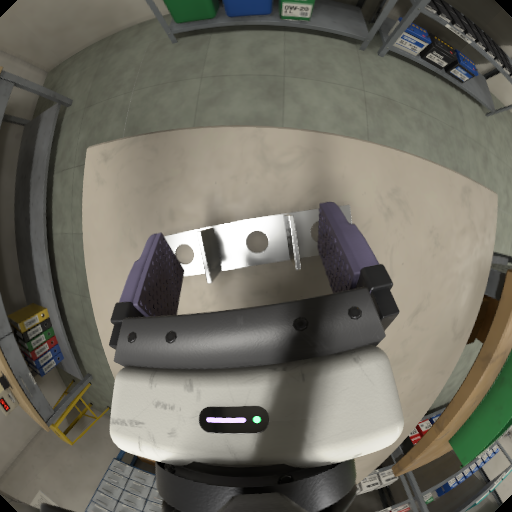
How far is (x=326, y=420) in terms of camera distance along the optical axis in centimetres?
4.0

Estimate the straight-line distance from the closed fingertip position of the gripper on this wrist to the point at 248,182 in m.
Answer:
0.084

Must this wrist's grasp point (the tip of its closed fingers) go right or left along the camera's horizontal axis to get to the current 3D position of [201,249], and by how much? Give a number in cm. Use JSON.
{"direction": "left", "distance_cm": 3.4}

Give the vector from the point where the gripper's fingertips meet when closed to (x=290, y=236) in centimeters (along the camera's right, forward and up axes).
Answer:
(3.4, 2.8, 0.5)

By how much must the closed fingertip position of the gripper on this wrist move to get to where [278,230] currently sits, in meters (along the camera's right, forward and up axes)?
(0.029, 0.064, 0.014)

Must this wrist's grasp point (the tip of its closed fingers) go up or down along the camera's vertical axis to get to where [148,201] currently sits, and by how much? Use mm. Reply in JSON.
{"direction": "up", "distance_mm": 47}

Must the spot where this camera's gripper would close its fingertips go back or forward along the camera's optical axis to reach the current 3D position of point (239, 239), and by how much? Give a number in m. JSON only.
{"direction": "forward", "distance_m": 0.067}

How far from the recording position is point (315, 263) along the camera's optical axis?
203 mm

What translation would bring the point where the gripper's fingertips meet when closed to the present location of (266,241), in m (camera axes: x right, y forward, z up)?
(0.018, 0.070, 0.004)

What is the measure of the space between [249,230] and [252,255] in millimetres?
24

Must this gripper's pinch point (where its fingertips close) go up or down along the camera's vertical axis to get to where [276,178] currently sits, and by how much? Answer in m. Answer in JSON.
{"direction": "up", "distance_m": 0.063}

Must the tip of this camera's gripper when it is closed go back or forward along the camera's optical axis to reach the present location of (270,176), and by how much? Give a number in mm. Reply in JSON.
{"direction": "forward", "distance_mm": 57}

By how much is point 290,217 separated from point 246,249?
6.4 centimetres

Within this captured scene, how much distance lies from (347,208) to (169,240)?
7.05 inches

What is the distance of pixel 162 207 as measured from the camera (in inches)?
7.79

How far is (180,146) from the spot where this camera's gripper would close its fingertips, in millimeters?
133

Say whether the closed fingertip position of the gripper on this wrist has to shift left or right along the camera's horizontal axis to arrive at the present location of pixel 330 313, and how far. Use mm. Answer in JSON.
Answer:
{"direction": "right", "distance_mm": 31}

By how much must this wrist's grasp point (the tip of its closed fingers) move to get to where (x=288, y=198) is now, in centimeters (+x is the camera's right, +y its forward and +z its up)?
(3.8, 6.1, 4.4)

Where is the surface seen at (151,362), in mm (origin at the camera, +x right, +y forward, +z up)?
(-35, 58, -36)

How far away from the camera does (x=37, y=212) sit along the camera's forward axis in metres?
0.904
